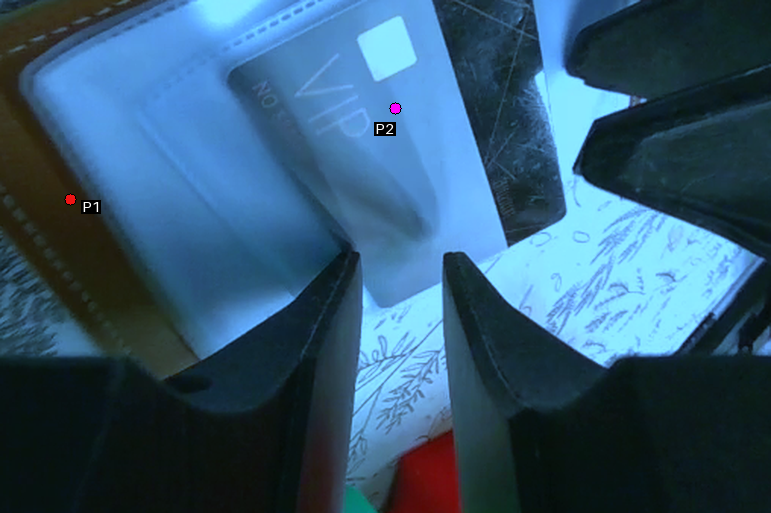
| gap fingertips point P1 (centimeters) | 7.1 |
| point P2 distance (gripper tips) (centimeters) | 4.1 |
